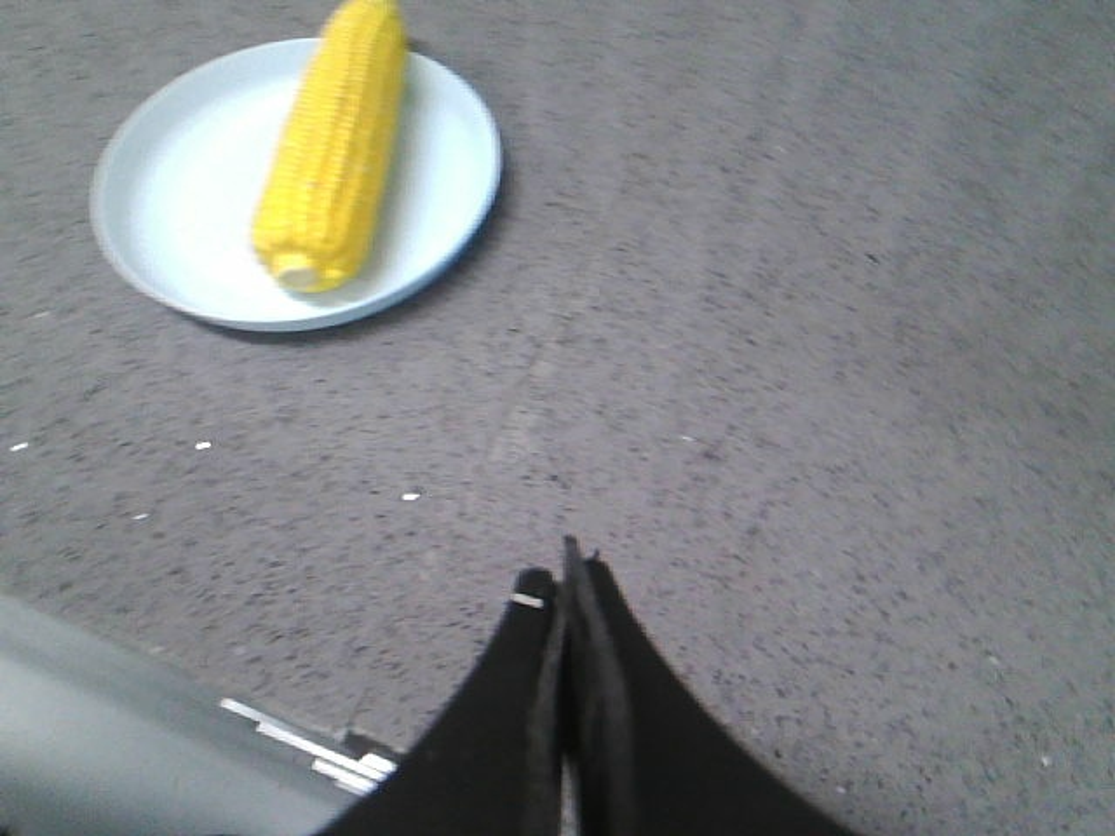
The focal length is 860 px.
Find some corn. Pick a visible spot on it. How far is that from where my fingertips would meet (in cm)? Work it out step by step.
Where the fingertips would meet: at (574, 633), depth ≈ 11.7 cm
Corn: at (323, 192), depth ≈ 35.9 cm
Ahead = object depth − fingertip depth = 35.9 − 11.7 = 24.2 cm
Right of the fingertips ≈ -9.8 cm
Down from the fingertips ≈ -11.7 cm
Distance = √(ahead² + right² + down²) = √(24.2² + (-9.8)² + (-11.7)²) = 28.6 cm
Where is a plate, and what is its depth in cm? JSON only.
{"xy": [183, 166], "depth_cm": 42.6}
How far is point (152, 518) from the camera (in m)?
0.333
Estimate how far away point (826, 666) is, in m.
0.304
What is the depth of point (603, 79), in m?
0.467
